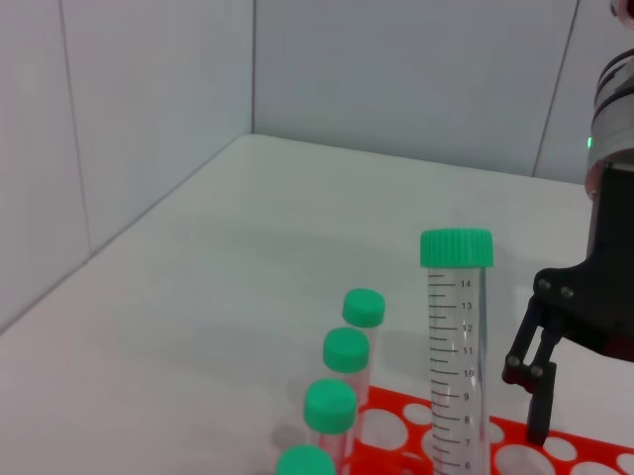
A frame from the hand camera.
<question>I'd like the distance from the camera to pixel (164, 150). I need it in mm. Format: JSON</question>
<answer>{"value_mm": 613}</answer>
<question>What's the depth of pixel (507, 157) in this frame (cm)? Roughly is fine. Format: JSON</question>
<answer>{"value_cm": 78}</answer>
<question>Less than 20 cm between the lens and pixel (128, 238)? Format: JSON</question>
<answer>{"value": false}</answer>
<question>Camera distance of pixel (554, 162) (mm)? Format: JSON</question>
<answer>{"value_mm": 761}</answer>
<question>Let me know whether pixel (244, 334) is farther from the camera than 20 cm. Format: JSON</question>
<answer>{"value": true}</answer>
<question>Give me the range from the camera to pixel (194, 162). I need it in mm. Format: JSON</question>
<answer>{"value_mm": 688}</answer>
